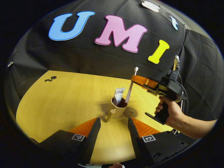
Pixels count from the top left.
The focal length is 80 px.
Is the gap between the camera and the spot at pixel 91,42 smaller than 300 millimeters? -> No
Could you estimate how far the spot at pixel 133,48 is from the camera? -> 535 millimeters
Does the camera see the toothpaste seen at 119,95 at a greater distance than the spot at pixel 167,68? -> No
Find how much deeper the spot at pixel 80,90 is than the tan cup seen at 117,111 in this image. -> 158 millimeters
What's the straight distance from the wooden worktop seen at 60,105 over to the toothpaste seen at 119,95? -> 309 millimeters
Which is the more distant of the round coaster seen at 130,112 and the wooden worktop seen at 60,105? -> The round coaster
depth of the spot at pixel 60,87 -> 419 millimeters
